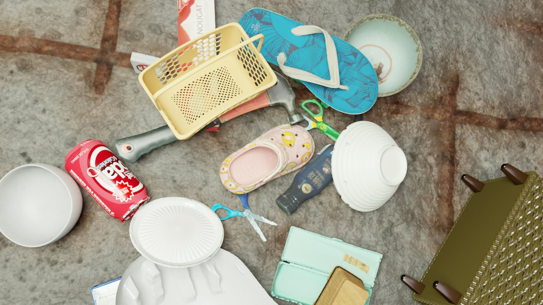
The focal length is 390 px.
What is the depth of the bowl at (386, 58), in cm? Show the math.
Opposite edges: (364, 17), (406, 87)
Real size ≈ 16.4 cm
Apparent size = sqrt((406 - 364)^2 + (87 - 17)^2) = 82 px
Distance = focal length * real size / apparent size = 390 * 16.4 / 82 = 78.0 cm
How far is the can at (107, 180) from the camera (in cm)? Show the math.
Opposite edges: (74, 146), (136, 210)
Real size ≈ 15.3 cm
Apparent size = sqrt((136 - 74)^2 + (210 - 146)^2) = 89 px
Distance = focal length * real size / apparent size = 390 * 15.3 / 89 = 67.0 cm
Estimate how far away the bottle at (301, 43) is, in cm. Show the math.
Opposite edges: (285, 17), (321, 105)
Real size ≈ 18.9 cm
Apparent size = sqrt((321 - 285)^2 + (105 - 17)^2) = 95 px
Distance = focal length * real size / apparent size = 390 * 18.9 / 95 = 77.6 cm
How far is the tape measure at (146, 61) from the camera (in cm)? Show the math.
Opposite edges: (130, 59), (159, 59)
Real size ≈ 5.4 cm
Apparent size = 159 - 130 = 29 px
Distance = focal length * real size / apparent size = 390 * 5.4 / 29 = 72.6 cm
